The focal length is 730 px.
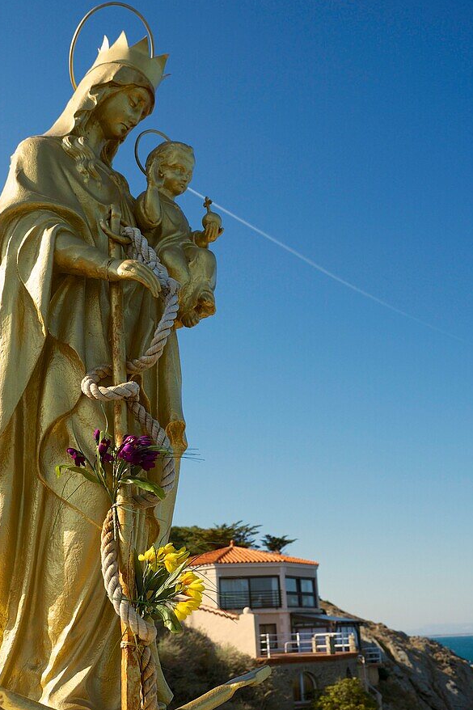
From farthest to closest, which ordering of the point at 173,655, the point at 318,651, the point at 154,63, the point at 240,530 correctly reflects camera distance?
the point at 240,530 → the point at 318,651 → the point at 173,655 → the point at 154,63

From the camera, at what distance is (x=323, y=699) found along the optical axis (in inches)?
1252

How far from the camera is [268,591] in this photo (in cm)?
4102

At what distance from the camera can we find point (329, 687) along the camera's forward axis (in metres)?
32.9

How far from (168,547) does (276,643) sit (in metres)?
35.4

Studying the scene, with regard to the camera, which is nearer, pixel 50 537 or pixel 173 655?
pixel 50 537

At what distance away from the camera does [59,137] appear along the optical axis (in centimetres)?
553

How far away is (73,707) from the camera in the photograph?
4184 millimetres

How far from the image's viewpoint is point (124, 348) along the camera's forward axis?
15.5 feet

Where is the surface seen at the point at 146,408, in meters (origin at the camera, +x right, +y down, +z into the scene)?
(-0.64, 0.38, 5.19)

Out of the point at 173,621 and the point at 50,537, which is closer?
the point at 173,621

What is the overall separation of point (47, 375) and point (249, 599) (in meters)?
37.9

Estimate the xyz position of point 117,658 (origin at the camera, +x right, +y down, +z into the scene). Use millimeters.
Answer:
(-751, 1917, 4588)

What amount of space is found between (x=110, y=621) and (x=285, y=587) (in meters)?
38.8

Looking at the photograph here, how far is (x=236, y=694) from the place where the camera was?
29.4 meters

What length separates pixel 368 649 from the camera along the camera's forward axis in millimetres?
43237

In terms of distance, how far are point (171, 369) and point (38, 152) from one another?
6.08 ft

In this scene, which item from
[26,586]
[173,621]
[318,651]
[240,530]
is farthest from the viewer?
[240,530]

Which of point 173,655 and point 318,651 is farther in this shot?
point 318,651

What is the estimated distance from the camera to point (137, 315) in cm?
551

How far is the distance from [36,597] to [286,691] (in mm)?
31073

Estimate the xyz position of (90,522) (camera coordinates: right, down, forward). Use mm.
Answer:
(-929, 1070, 4641)

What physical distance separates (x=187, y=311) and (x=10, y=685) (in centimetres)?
279
